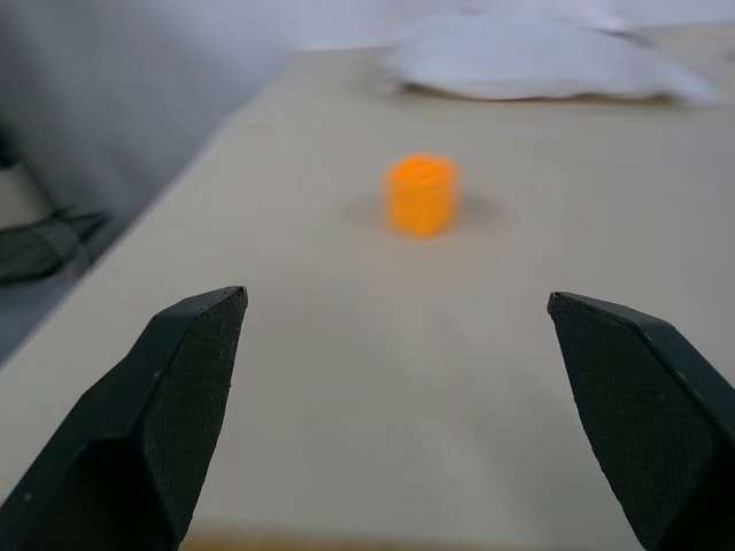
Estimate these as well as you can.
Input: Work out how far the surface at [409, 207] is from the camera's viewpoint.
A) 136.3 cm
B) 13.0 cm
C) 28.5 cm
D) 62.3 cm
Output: C
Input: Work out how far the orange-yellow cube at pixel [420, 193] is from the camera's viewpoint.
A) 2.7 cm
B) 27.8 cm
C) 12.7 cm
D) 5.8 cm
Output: B
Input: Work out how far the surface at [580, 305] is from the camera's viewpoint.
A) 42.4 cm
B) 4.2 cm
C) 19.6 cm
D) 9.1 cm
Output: D
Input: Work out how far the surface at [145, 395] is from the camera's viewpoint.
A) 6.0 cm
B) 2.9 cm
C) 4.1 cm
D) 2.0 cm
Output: A
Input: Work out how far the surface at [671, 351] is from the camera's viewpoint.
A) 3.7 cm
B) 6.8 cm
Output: B
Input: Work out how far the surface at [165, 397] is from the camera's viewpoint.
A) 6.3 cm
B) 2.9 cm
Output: A
